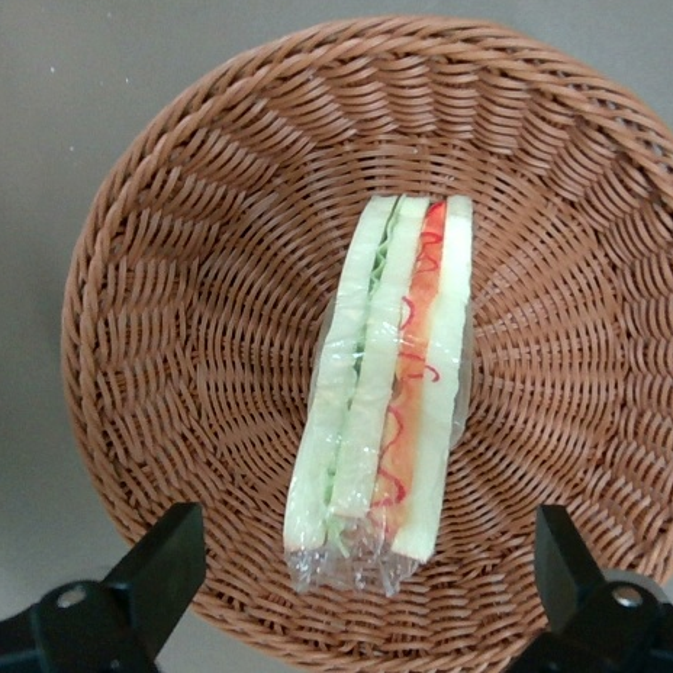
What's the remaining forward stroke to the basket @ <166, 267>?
Looking down the gripper's axis, the fingertips are behind the basket @ <166, 267> by 10.9 cm.
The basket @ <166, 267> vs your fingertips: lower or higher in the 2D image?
In the 2D image, the basket @ <166, 267> appears higher than the fingertips.
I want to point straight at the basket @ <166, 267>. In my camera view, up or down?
To face the basket @ <166, 267> head-on, the arm should shift in its camera frame up.
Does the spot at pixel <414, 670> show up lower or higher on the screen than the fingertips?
The spot at pixel <414, 670> is lower in the photo.
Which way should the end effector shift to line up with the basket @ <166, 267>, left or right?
To bring the tool in line with the basket @ <166, 267>, nudge it left.
